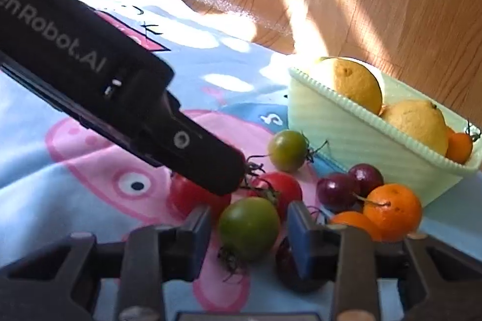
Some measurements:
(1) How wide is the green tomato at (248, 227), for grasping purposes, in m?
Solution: Close to 0.028 m.
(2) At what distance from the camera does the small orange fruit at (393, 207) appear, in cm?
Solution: The depth is 19.7 cm.
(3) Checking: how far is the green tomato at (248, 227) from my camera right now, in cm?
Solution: The camera is 15.9 cm from the green tomato at (248, 227).
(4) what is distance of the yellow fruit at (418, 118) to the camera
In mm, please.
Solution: 269 mm, roughly.
